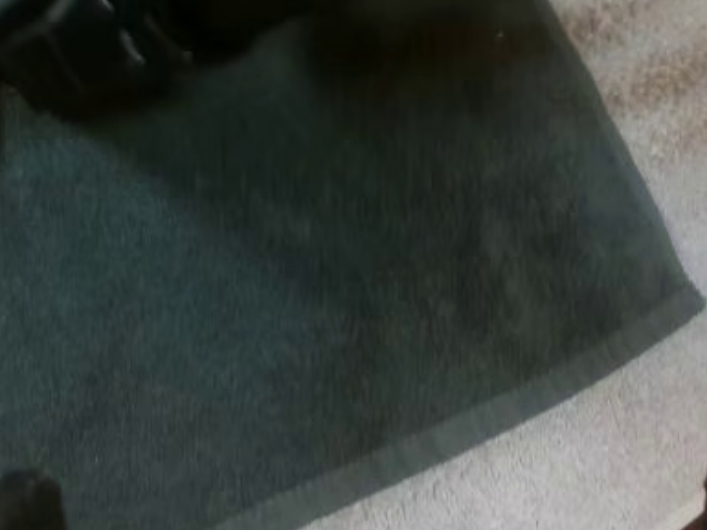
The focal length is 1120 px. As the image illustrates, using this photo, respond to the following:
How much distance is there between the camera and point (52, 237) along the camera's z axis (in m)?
0.37

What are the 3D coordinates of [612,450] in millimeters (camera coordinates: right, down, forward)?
(99, 71, 433)

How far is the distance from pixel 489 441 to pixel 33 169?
0.19 m

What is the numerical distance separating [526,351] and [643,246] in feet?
0.25

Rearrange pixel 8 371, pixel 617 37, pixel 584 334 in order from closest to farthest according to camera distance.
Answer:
pixel 8 371 → pixel 584 334 → pixel 617 37

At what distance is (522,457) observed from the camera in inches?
16.44

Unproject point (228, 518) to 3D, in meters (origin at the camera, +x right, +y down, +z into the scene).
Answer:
(-0.041, 0.084, 0.371)

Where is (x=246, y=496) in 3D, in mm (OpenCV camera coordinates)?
(-36, 77, 375)

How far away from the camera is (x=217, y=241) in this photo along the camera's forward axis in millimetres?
394

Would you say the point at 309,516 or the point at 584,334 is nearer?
the point at 309,516

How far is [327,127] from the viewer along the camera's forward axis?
16.57 inches

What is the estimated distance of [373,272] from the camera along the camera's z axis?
16.28 inches

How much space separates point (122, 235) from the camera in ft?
1.25

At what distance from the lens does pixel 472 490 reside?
0.41 metres

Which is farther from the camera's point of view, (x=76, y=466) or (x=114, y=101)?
(x=114, y=101)

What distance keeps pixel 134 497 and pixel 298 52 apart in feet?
0.58

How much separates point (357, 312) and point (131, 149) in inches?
3.92

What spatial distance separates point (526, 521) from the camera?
0.41 m

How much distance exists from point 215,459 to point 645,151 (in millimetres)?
228

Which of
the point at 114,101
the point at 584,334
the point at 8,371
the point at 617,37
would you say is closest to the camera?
the point at 8,371

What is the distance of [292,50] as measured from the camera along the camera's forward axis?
42.4 centimetres

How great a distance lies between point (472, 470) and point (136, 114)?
0.578 ft

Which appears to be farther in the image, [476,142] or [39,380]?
[476,142]
